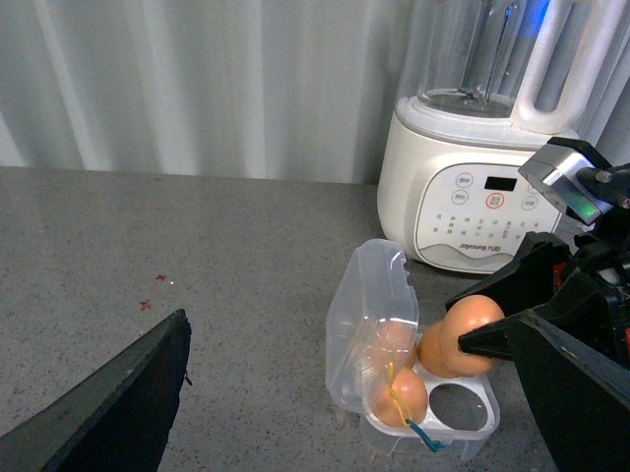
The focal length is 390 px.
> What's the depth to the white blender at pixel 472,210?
416 millimeters.
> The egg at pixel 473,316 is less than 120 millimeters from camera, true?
No.
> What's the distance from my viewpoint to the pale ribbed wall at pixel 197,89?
621 millimeters.
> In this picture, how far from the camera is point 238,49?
577 millimeters.
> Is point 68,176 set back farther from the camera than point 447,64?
Yes.
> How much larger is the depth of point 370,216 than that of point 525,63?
197 millimeters.
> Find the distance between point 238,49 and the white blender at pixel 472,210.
409 millimeters.
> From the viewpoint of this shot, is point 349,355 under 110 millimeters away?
No.
